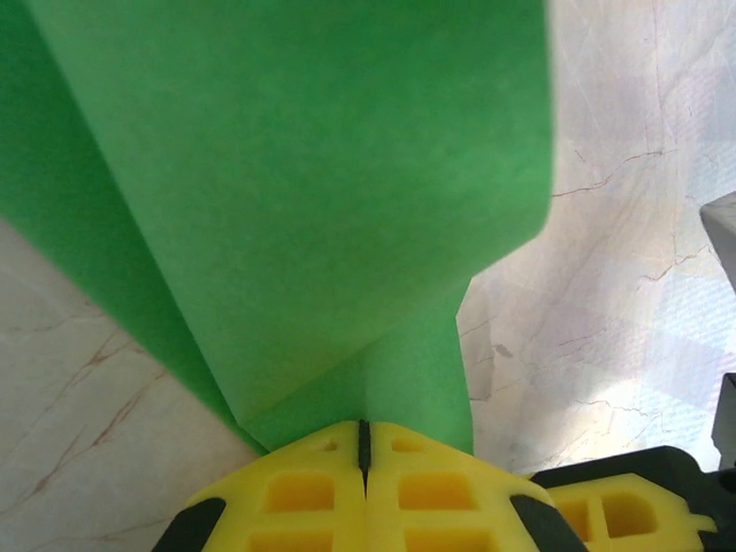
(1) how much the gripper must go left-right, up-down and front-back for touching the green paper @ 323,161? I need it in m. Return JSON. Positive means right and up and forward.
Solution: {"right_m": -0.007, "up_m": 0.057, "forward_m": 0.005}
